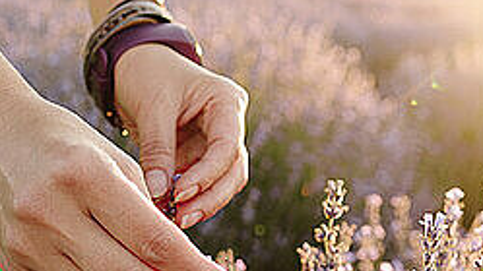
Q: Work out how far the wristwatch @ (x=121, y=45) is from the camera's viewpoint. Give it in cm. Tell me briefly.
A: Looks like 62.7 cm.
